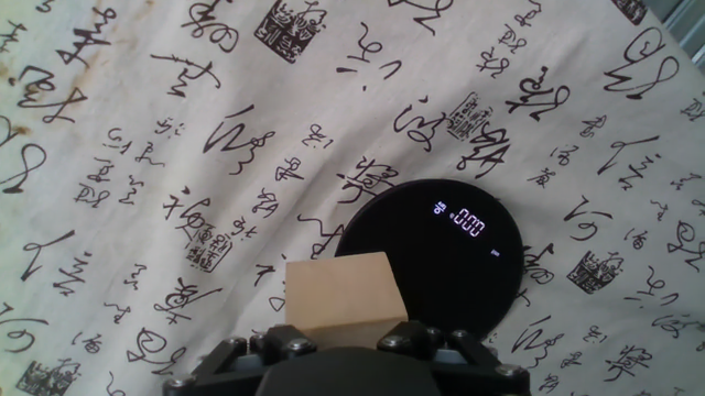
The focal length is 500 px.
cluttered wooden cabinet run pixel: cluttered wooden cabinet run not found
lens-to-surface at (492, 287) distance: 0.37 meters
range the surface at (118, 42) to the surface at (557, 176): 0.31 meters
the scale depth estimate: 0.36 meters
